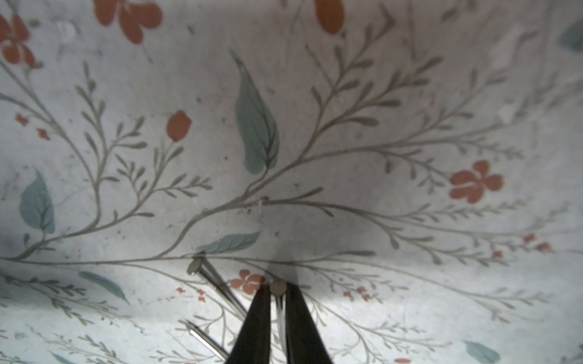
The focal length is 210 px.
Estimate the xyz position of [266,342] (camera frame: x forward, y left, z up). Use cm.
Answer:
(8.0, 0.9, -5.5)

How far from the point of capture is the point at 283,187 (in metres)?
0.070

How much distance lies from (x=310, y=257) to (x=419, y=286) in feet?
0.150

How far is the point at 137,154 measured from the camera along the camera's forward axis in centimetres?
6.7

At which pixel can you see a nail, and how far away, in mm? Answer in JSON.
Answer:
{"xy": [278, 287], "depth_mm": 92}

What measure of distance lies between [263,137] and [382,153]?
1.38 inches

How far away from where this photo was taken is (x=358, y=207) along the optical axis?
73 millimetres

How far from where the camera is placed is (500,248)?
0.258 ft

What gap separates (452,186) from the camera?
68 millimetres

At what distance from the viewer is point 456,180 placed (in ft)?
0.219

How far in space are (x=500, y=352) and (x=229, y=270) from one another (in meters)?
0.132

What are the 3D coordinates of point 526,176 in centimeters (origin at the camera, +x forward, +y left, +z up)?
(6.5, -6.8, 0.2)

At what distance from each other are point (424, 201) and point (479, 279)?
4.4 centimetres

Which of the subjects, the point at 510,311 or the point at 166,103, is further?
the point at 510,311

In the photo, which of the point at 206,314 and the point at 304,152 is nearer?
the point at 304,152

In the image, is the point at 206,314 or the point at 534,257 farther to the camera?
the point at 206,314

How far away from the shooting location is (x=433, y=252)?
0.081 meters

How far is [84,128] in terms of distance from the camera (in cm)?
6.3
